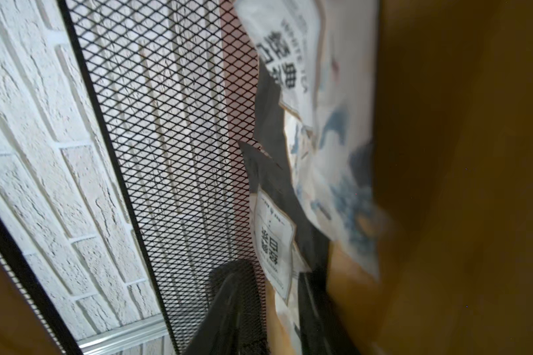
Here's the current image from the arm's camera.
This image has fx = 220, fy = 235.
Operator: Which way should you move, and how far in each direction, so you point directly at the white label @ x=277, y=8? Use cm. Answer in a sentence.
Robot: Move the gripper 0.0 cm to the right and 9.5 cm up.
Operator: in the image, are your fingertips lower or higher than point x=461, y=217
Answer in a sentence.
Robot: In the image, the fingertips appear lower than point x=461, y=217.
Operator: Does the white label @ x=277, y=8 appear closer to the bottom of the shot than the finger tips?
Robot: No.
